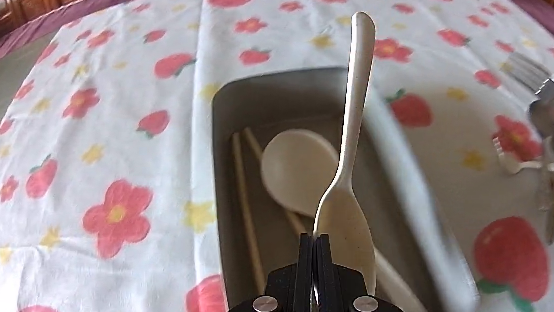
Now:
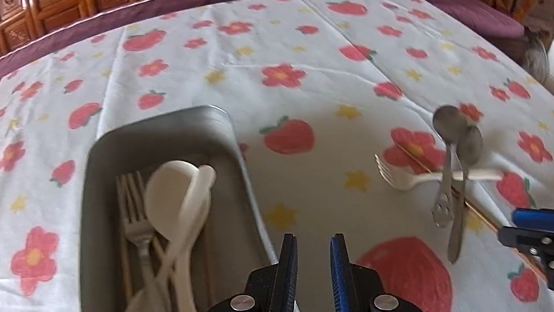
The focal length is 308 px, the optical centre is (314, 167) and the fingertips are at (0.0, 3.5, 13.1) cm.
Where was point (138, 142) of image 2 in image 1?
[260, 96]
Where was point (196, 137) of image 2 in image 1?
[326, 97]
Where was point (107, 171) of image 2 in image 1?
[225, 123]
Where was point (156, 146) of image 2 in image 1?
[280, 102]
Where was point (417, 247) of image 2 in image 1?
[524, 227]
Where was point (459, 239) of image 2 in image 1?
[553, 225]
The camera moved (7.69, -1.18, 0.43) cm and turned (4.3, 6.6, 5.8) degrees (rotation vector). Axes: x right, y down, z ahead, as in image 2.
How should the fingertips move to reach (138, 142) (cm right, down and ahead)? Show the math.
Match in image 1: (260, 96)
Lens distortion: too large to triangulate
Depth ~ 22.6 cm
Right of the camera ~ -14.8 cm
Down from the camera ~ -2.0 cm
Offset = (right, down, depth) - fingertips = (-14.8, -2.0, 22.6) - (0.0, 3.5, 13.1) = (-14.8, -5.5, 9.5) cm
Between the fingers? no
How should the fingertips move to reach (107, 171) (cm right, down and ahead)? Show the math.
Match in image 1: (225, 123)
Lens distortion: too large to triangulate
Depth ~ 21.1 cm
Right of the camera ~ -17.0 cm
Down from the camera ~ 0.4 cm
Offset = (right, down, depth) - fingertips = (-17.0, 0.4, 21.1) - (0.0, 3.5, 13.1) = (-17.0, -3.1, 8.0) cm
Between the fingers? no
